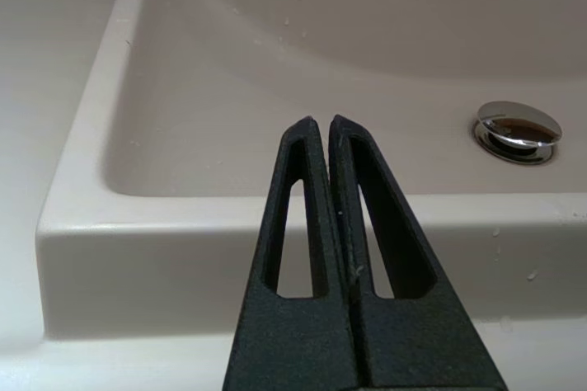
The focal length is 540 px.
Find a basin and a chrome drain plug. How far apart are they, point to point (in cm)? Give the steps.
Basin: pixel (302, 7), depth ≈ 48.0 cm
Chrome drain plug: pixel (515, 130), depth ≈ 44.2 cm
Difference across the image ≈ 20.7 cm
Depth difference = 48.0 − 44.2 = 3.8 cm
Total distance = √(difference across the image² + depth difference²) = √(20.7² + 3.8²) = 21.0 cm
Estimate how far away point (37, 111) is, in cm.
32.3
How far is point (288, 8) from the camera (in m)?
0.479
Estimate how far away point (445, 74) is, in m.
0.518
